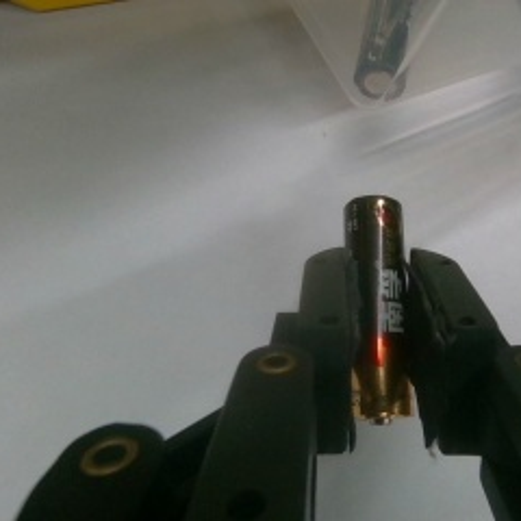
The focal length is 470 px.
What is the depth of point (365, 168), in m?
0.16
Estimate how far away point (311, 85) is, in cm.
16.8
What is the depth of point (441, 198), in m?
0.17
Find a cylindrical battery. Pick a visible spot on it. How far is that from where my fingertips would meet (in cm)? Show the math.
Where the fingertips would meet: pixel (372, 291), depth ≈ 11.4 cm
Cylindrical battery: pixel (374, 211), depth ≈ 9.2 cm
Forward = object depth − fingertip depth = 9.2 − 11.4 = -2.2 cm
Right of the fingertips ≈ -0.1 cm
Down from the fingertips ≈ -1.7 cm
Straight-line distance = √(forward² + right² + down²) = √((-2.2)² + (-0.1)² + (-1.7)²) = 2.8 cm
